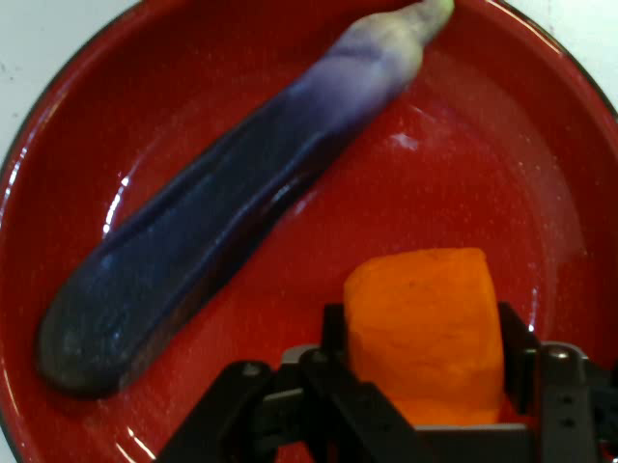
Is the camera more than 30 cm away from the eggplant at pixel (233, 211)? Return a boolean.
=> false
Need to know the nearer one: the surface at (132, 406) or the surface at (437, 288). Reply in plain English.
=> Looking at the surface at (132, 406) and the surface at (437, 288), what sits nearer the lens is the surface at (437, 288).
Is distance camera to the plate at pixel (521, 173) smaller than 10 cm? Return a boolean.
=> false
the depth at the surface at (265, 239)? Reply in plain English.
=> Looking through the camera, the surface at (265, 239) is about 24.2 cm away.
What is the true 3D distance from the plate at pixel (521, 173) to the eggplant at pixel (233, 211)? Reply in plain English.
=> The Euclidean distance from the plate at pixel (521, 173) to the eggplant at pixel (233, 211) measures 11.8 cm.
